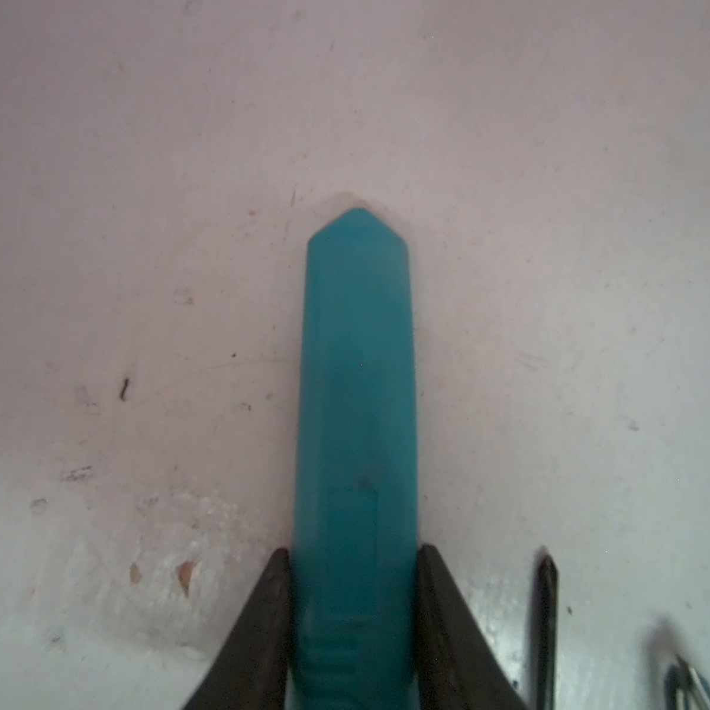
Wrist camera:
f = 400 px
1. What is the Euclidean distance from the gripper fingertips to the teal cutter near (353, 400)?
about 1.6 inches
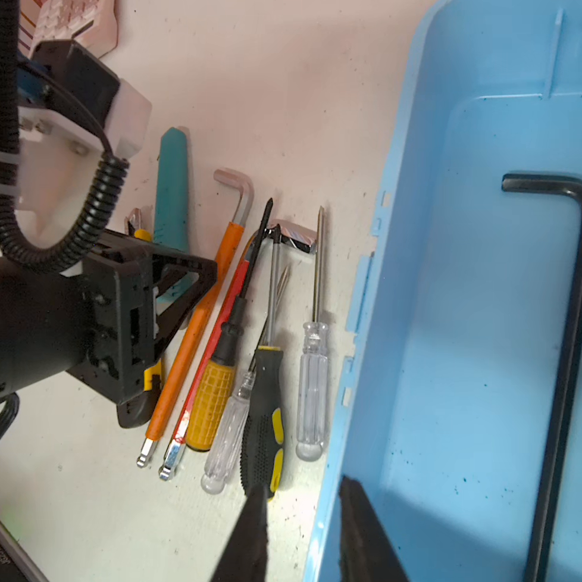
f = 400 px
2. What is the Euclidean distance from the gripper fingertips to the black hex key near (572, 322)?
about 6.4 inches
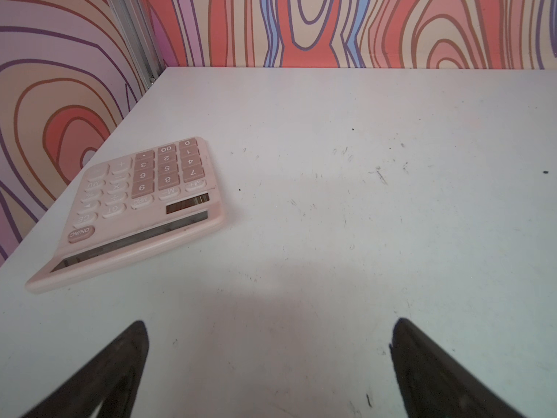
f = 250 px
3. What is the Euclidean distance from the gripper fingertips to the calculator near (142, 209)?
about 5.6 inches
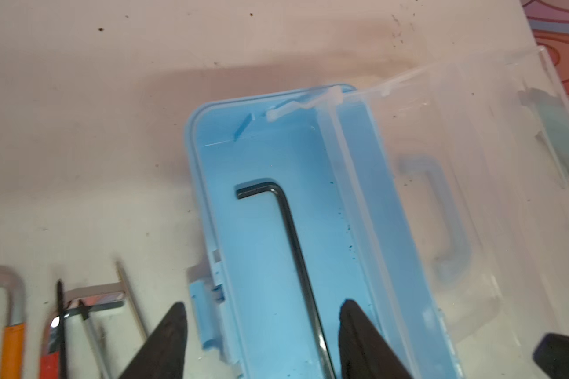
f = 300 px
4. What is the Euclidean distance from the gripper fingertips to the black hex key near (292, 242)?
about 7.0 inches
